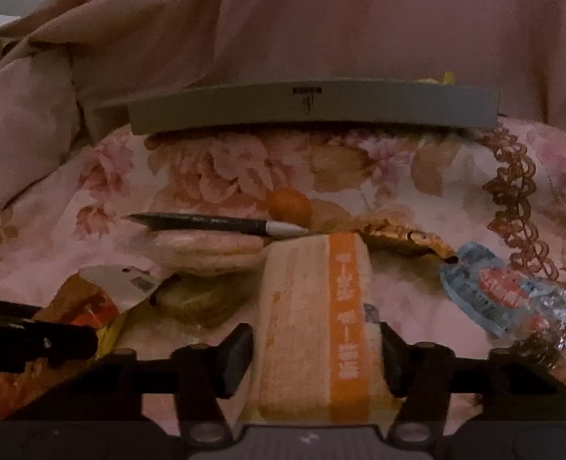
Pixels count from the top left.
Checking: how far is the grey tray seen at column 312, row 107 from my camera right now? Tell me briefly.
Maybe 0.274 m.
How far is the blue jelly cup seen at column 481, row 287 from me, looking through this camera? Tell me briefly.
The depth is 0.197 m.
Tell me how far into the scene the gold wrapper seen at column 406, row 240 sits, measured from the camera. Tell me briefly.
0.224 m, roughly.
Which has the larger distance to the camera, the spot at pixel column 134, row 318 or the small orange fruit seen at column 289, row 205? Tell me briefly.
The small orange fruit seen at column 289, row 205 is the farther one.
Between the spot at pixel column 449, row 208 and the spot at pixel column 374, row 376, which is at greater depth? Tell me briefly.
The spot at pixel column 449, row 208 is the more distant one.
